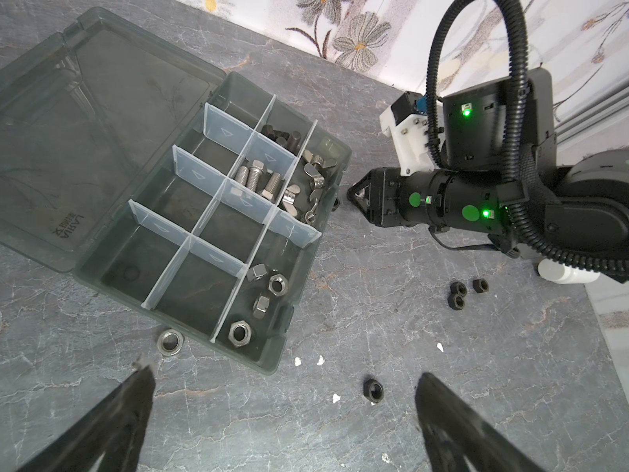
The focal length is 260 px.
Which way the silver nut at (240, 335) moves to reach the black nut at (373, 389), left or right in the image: right.
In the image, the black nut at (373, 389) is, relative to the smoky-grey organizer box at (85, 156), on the right.
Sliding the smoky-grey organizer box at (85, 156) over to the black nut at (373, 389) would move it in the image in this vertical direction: down.
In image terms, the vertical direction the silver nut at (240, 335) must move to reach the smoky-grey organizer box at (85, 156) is up.
